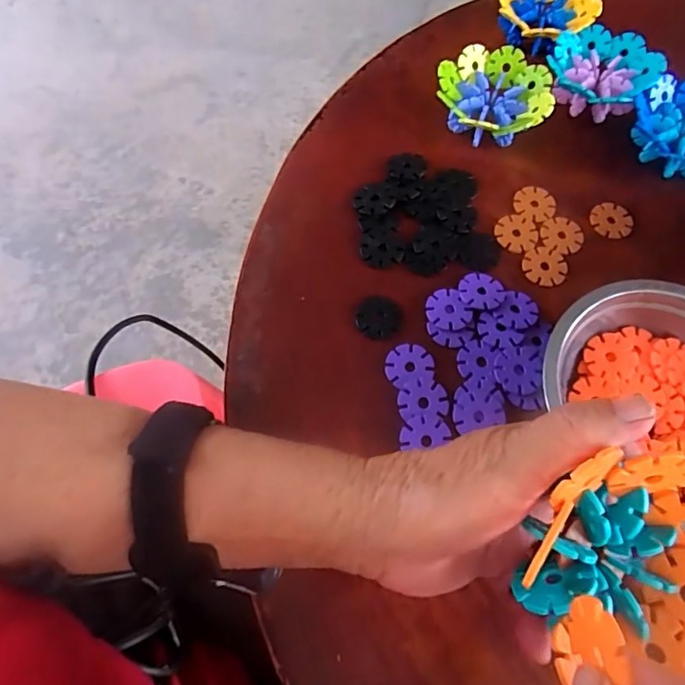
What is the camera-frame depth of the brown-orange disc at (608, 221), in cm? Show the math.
Opposite edges: (589, 221), (633, 221)
True span parallel to the image plane ~ 3.5 cm
Span in the image = 633 - 589 = 44 px
Focal length ~ 510 px
Distance = focal length * true span / span in the image = 510 * 3.5 / 44 = 40.6 cm
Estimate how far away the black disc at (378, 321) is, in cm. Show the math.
Opposite edges: (353, 318), (403, 318)
True span parallel to the image plane ~ 3.4 cm
Span in the image = 403 - 353 = 50 px
Distance = focal length * true span / span in the image = 510 * 3.4 / 50 = 34.7 cm
